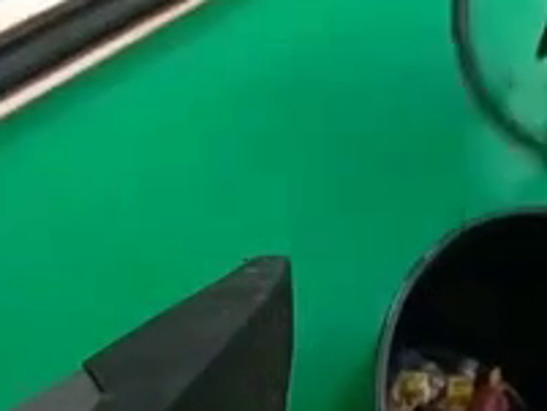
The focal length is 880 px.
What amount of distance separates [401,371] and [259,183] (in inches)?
4.44

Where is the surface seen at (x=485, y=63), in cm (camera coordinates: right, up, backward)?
(12.1, 8.1, -49.0)

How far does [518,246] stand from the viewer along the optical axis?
12.97 inches

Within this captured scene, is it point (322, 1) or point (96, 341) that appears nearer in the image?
point (96, 341)

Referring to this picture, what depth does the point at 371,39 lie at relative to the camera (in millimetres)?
476

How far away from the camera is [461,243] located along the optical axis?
0.309m

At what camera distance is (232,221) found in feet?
1.344

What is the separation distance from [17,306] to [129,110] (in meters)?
0.102

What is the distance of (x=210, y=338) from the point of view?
84 mm

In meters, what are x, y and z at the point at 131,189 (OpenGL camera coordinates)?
(-0.060, 0.008, -0.404)

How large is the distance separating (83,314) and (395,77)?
0.203m

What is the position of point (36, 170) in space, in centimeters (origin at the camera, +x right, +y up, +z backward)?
(-9.8, 1.6, -39.8)

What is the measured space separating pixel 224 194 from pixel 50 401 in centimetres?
34.2

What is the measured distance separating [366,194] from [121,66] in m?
0.131

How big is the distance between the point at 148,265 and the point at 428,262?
146 millimetres

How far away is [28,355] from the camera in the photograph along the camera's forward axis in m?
0.365

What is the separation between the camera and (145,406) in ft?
0.233

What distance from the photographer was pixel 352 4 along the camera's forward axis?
483 millimetres

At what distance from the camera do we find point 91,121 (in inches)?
16.30
